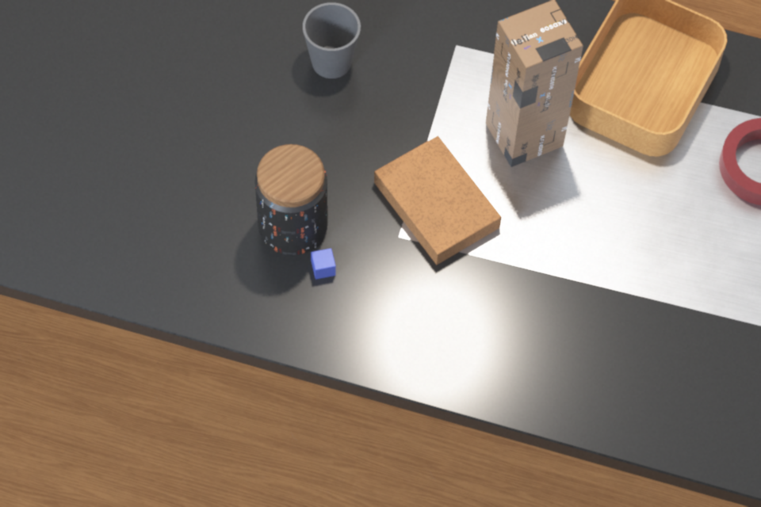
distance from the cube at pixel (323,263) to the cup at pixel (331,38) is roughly 31cm
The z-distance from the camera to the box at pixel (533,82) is 223cm.
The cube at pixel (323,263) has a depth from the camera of 230cm.
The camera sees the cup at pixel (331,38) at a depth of 245cm.
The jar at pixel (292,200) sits 222cm from the camera.
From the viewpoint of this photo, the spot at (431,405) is 225cm away.
